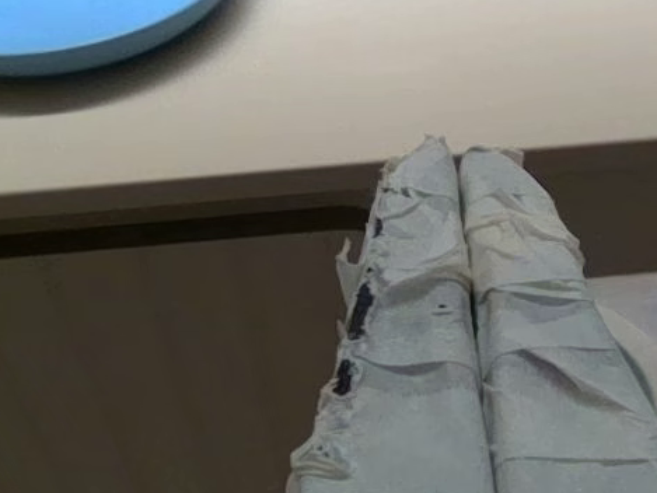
In this image, the depth of the spot at (39, 70) is roughly 441 millimetres.
From the spot at (11, 328) to the spot at (18, 101) it is 111 millimetres.
Seen from the camera, the spot at (215, 345) lies at a depth of 473 millimetres.
The spot at (11, 328) appears at a camera distance of 458 millimetres.
Measured point to point, the spot at (222, 385) and the spot at (215, 345) are 36 millimetres apart.
Relative to the camera, the spot at (185, 221) sits at a depth of 426 millimetres.
The camera's distance to the spot at (201, 182) comes out to 399 millimetres.
From where the picture was taken, the spot at (222, 385) is about 498 millimetres away.
